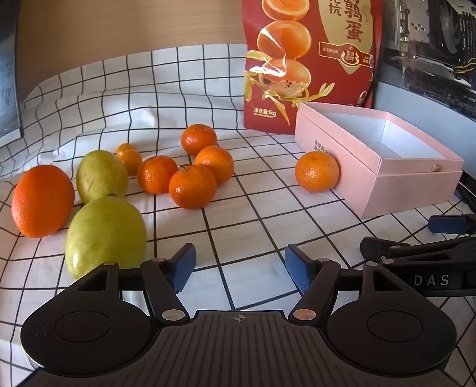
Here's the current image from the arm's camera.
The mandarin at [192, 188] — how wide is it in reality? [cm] 4.5
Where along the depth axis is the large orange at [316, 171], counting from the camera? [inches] 8.5
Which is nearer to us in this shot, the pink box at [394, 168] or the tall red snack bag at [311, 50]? pink box
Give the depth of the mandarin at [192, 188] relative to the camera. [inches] 7.8
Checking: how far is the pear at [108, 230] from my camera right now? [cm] 12.9
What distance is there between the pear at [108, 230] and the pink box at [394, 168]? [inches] 9.3
